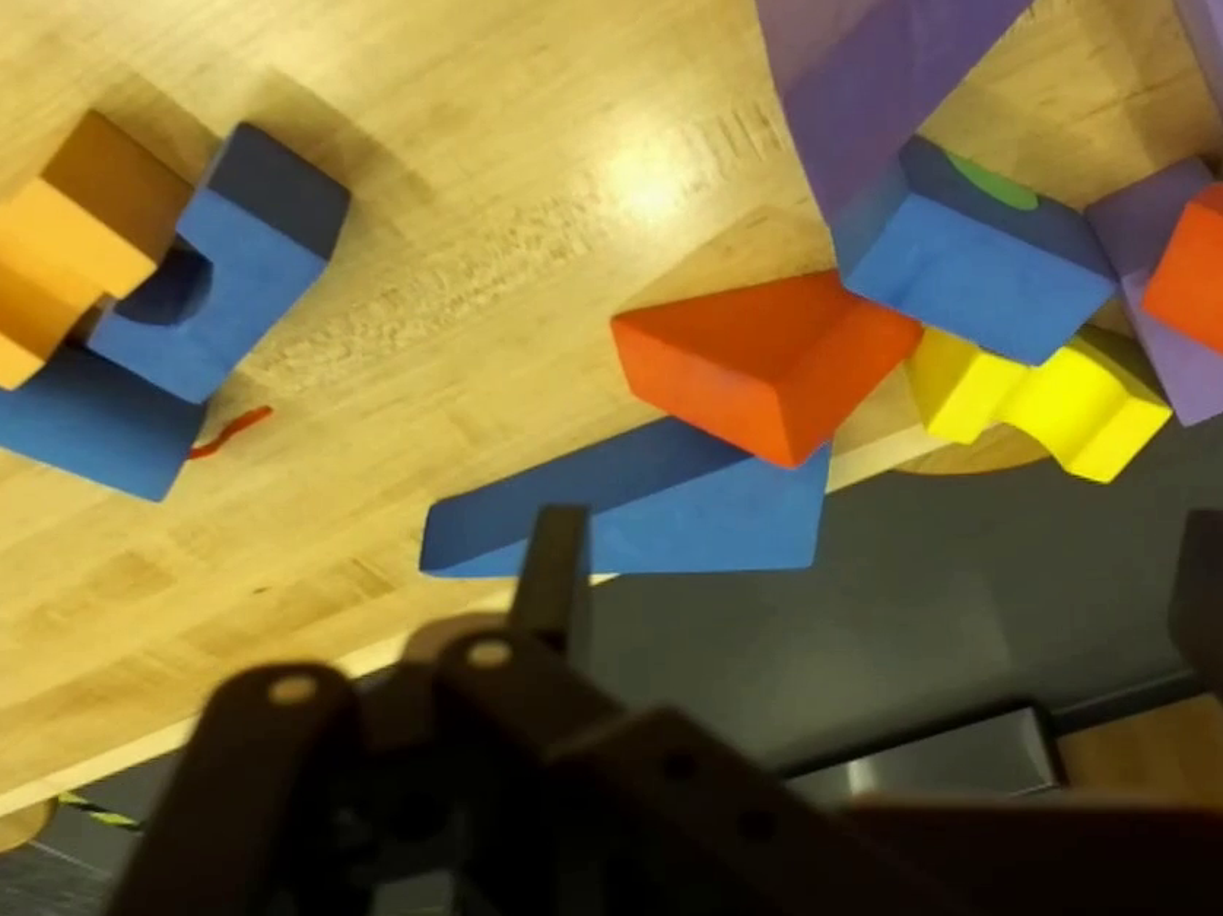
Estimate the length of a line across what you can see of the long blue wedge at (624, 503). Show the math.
Physical size ≈ 5.3 cm
Edge pixels: (623, 433), (627, 575)
Size in the image = √((627 − 623)² + (575 − 433)²) = 142 px
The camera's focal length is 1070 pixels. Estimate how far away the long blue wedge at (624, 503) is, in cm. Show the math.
Distance from the camera = focal length × physical size / size in the image = 1070 × 5.3 / 142 = 39.9 cm
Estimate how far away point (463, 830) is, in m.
0.114
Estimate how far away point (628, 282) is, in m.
0.357
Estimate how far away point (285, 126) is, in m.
0.311
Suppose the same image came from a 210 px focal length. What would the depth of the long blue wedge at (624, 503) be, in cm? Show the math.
Distance from the camera = focal length × physical size / size in the image = 210 × 5.3 / 142 = 7.8 cm
